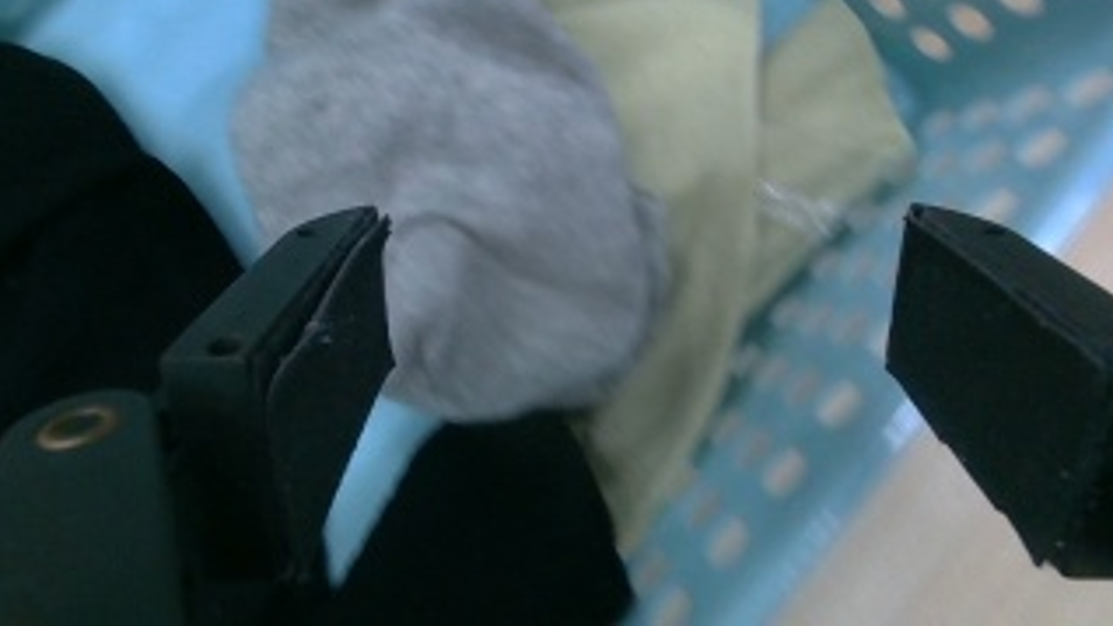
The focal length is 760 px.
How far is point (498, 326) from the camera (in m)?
0.163
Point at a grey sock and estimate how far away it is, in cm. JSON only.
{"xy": [425, 110], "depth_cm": 16.5}
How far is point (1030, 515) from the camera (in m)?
0.074
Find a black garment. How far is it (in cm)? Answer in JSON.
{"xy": [29, 264], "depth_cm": 16.5}
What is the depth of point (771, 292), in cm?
17.9
